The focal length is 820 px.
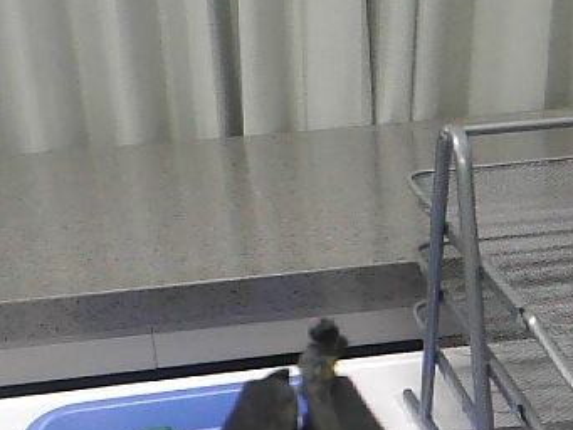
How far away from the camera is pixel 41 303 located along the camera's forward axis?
2.423 ft

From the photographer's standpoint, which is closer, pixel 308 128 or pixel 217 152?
pixel 217 152

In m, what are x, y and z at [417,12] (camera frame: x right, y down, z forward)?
(0.211, -0.325, 1.335)

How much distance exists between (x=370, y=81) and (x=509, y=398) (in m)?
0.966

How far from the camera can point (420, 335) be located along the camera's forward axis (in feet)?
2.612

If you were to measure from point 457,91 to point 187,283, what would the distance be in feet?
2.683

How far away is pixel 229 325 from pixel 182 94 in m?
0.658

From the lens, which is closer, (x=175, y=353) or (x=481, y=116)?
(x=175, y=353)

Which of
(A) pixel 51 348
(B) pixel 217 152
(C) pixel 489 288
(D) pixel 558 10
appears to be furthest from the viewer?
(D) pixel 558 10

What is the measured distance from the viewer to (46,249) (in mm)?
868

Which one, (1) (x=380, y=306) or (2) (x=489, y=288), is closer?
(2) (x=489, y=288)

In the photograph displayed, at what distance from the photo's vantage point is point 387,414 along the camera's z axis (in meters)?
0.690

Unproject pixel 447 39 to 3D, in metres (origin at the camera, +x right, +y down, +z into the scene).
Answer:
(0.265, -0.288, 1.364)

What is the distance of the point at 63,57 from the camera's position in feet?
4.322

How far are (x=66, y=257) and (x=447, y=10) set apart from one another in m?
0.791

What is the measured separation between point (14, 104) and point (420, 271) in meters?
0.816

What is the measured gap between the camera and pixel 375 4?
132.7 centimetres

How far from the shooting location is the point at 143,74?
1322mm

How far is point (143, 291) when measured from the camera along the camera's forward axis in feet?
2.449

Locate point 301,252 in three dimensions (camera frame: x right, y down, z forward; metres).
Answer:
(0.015, 0.037, 0.808)

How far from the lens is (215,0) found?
4.256 feet

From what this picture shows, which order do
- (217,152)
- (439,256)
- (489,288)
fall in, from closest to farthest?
(489,288), (439,256), (217,152)

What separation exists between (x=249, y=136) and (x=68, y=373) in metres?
0.658
